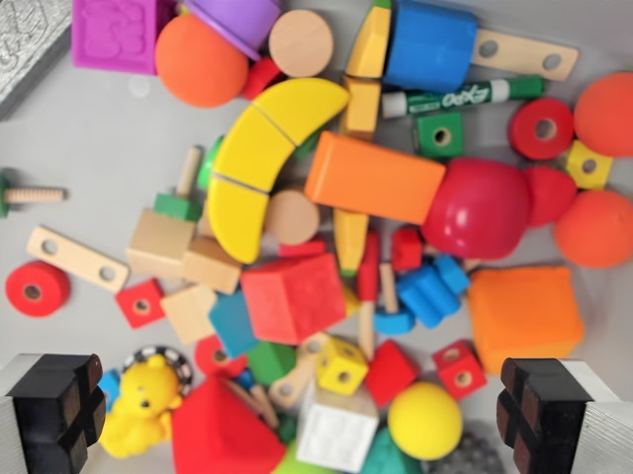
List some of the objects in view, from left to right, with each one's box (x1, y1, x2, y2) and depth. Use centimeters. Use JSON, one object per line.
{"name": "magenta square block", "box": [72, 0, 176, 75], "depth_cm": 32.0}
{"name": "yellow bear toy", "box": [100, 355, 182, 458], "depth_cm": 42.9}
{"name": "red cube block", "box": [115, 278, 165, 329], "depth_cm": 42.9}
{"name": "orange ball", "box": [155, 14, 248, 108], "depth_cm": 31.2}
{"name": "red cube block", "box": [172, 377, 286, 474], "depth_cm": 39.2}
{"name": "red cube block", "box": [240, 254, 346, 345], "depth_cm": 35.4}
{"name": "red cube block", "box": [278, 238, 325, 258], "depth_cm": 38.5}
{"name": "orange rectangular block", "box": [305, 131, 446, 224], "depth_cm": 32.6}
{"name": "red cube block", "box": [356, 231, 381, 302], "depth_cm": 40.9}
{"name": "red cube block", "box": [364, 340, 420, 407], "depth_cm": 42.2}
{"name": "green Expo marker", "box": [382, 75, 545, 118], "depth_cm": 36.8}
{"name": "yellow ball", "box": [388, 382, 463, 461], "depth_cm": 40.6}
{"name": "red cube block", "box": [392, 227, 423, 272], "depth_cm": 38.5}
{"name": "red toy apple", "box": [422, 158, 531, 260], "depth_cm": 33.9}
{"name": "red cube block", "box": [432, 341, 487, 401], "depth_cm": 43.2}
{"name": "orange rectangular block", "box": [468, 267, 584, 374], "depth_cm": 39.5}
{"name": "red toy apple", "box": [523, 166, 578, 227], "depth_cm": 36.6}
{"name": "orange ball", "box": [555, 191, 633, 269], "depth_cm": 37.0}
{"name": "orange ball", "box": [575, 72, 633, 157], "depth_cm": 35.6}

